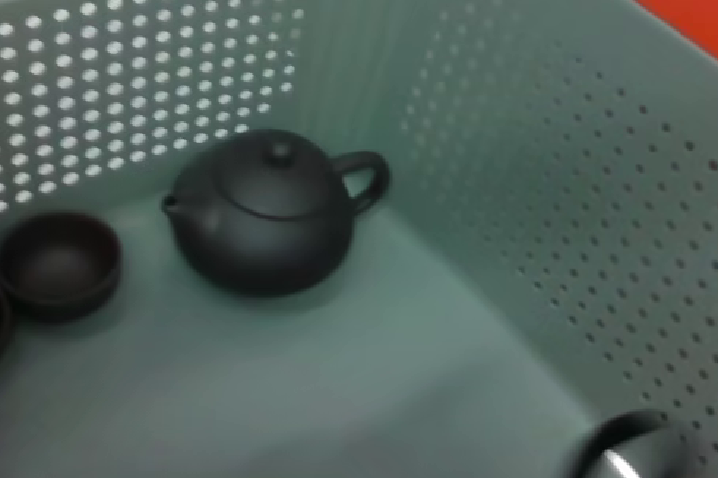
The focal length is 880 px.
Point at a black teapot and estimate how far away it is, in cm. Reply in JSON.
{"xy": [262, 211], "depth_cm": 36.4}
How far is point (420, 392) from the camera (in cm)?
36.8
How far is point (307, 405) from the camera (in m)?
0.355
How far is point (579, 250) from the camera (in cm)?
35.1
